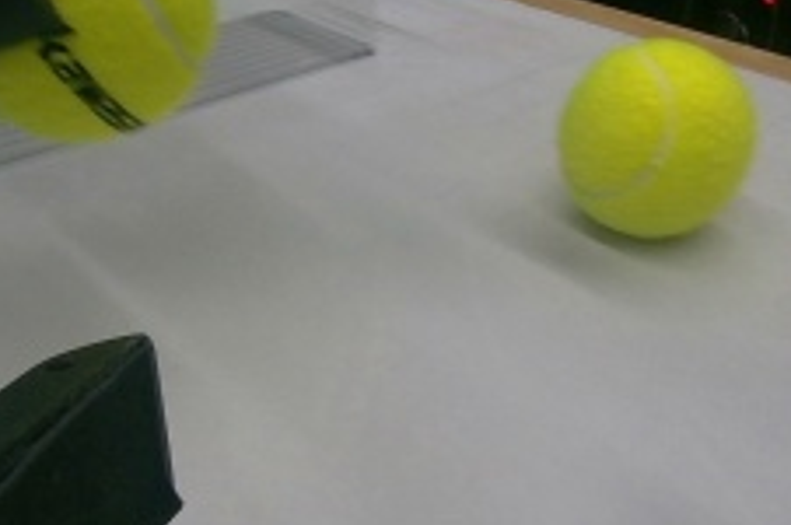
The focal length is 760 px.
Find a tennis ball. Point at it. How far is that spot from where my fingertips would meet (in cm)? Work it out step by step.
Where the fingertips would meet: pixel (534, 383), depth ≈ 11.2 cm
Tennis ball: pixel (659, 113), depth ≈ 23.1 cm
Ahead = object depth - fingertip depth = 23.1 - 11.2 = 11.9 cm
Right of the fingertips ≈ 4.7 cm
Down from the fingertips ≈ -7.5 cm
Straight-line distance = √(ahead² + right² + down²) = √(11.9² + 4.7² + (-7.5)²) = 14.8 cm
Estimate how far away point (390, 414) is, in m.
0.202
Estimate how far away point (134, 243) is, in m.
0.261
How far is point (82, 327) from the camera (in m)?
0.224
